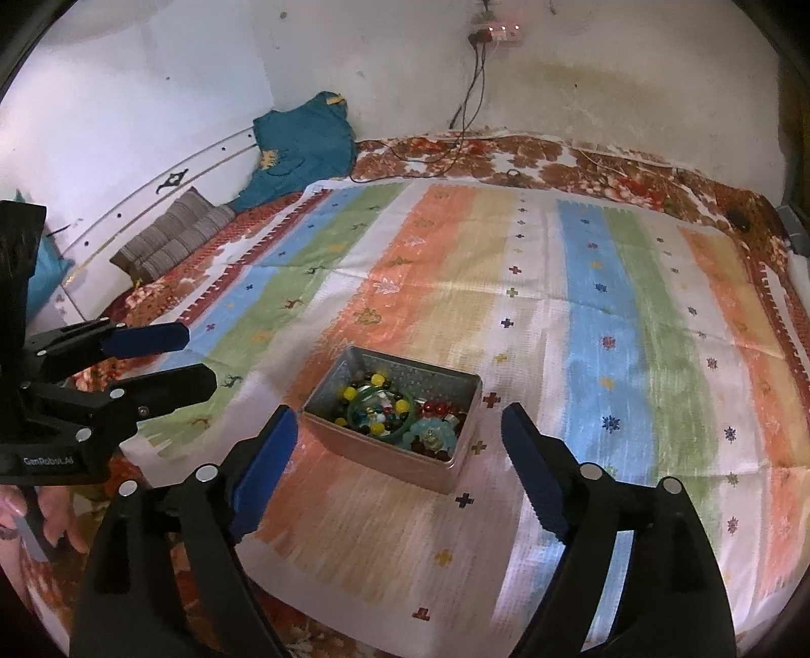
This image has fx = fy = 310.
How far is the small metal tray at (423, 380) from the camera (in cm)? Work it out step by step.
Actual size ≈ 10.8 cm
Opposite edges: (373, 468), (406, 359)
Size in the image = √((406 − 373)² + (468 − 359)²) = 114 px
Depth = focal length × actual size / size in the image = 310 × 10.8 / 114 = 29.4 cm
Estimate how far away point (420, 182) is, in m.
0.756
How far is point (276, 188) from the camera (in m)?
0.867
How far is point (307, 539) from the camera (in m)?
0.221
